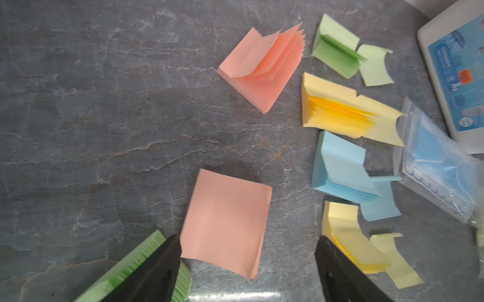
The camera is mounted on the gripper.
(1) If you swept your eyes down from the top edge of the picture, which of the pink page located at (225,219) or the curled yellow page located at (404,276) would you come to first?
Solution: the pink page
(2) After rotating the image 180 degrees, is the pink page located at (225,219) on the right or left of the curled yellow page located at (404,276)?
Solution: right
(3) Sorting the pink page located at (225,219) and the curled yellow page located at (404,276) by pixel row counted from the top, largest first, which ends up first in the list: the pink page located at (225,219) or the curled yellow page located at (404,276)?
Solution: the curled yellow page
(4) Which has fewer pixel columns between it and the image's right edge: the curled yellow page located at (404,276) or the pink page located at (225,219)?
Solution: the curled yellow page
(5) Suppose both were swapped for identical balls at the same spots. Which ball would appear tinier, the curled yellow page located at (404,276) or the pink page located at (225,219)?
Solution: the curled yellow page
